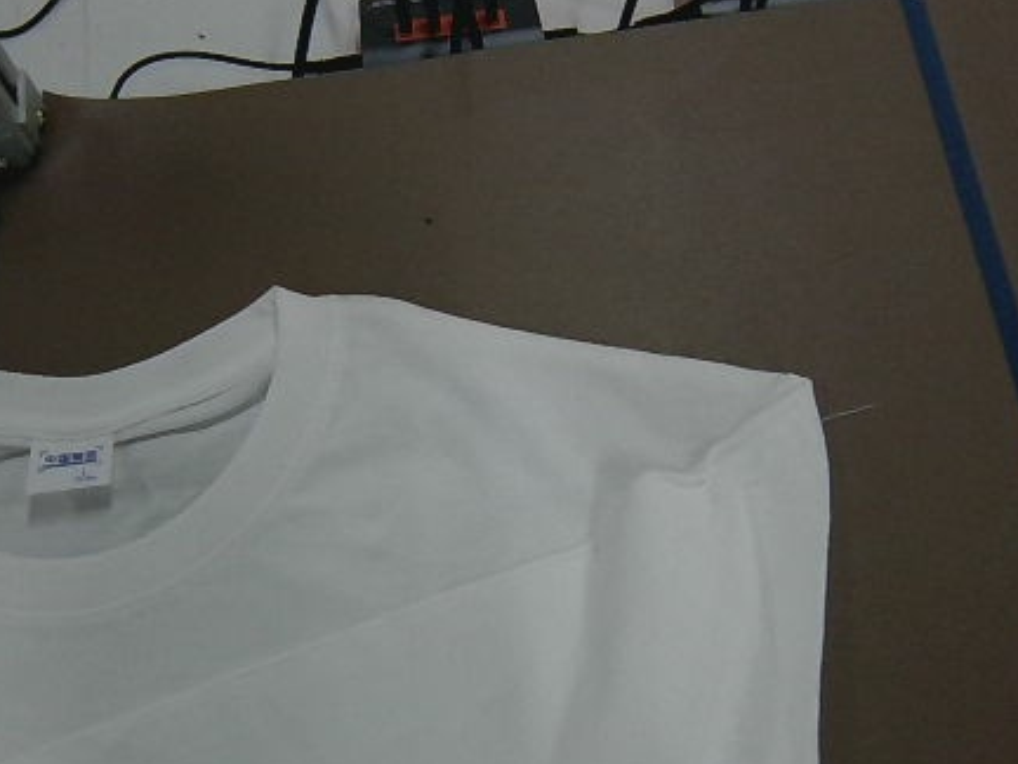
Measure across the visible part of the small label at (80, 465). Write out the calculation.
Real size ~ 3.2 cm
Edge pixels: (28, 468), (110, 464)
Size in pixels = sqrt((110 - 28)**2 + (468 - 464)**2) = 82 px
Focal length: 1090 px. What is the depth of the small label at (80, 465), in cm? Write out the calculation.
Depth = focal length * real size / size in pixels = 1090 * 3.2 / 82 = 42.5 cm
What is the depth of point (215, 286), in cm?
43.3
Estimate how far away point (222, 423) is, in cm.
41.4
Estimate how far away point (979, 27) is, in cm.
45.6
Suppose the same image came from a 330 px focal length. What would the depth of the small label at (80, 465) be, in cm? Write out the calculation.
Depth = focal length * real size / size in pixels = 330 * 3.2 / 82 = 12.9 cm
